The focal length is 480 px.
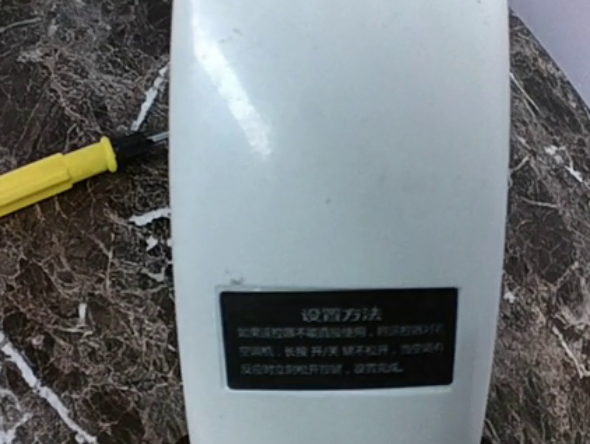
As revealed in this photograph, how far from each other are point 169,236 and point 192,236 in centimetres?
17.1

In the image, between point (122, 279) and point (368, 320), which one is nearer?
point (368, 320)

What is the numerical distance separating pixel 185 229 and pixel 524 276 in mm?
272

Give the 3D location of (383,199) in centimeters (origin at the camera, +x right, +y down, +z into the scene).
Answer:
(1.3, -0.3, 6.8)

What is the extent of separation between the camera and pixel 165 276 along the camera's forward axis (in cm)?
22.7

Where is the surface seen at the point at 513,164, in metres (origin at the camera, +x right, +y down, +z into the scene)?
(0.159, -0.042, 0.322)

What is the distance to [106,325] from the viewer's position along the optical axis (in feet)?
0.690

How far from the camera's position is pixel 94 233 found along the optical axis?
0.740 ft

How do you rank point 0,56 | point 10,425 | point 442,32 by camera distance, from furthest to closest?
point 0,56 → point 10,425 → point 442,32

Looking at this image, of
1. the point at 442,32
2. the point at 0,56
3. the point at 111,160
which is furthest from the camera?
the point at 0,56

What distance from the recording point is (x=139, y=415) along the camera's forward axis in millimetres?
198

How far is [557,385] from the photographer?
0.259 meters

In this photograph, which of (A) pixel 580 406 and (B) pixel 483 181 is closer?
(B) pixel 483 181

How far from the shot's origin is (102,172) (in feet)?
0.783

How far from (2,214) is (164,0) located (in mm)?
179

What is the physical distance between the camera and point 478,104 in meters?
0.066

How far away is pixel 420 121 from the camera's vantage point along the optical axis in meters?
0.067

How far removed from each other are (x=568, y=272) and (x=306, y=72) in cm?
30.3

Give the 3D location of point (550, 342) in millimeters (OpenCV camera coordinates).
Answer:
(162, 78, 270)

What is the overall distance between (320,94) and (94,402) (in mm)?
188

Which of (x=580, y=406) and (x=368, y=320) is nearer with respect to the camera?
(x=368, y=320)

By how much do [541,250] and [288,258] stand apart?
0.284 meters

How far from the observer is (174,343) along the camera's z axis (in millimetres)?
216
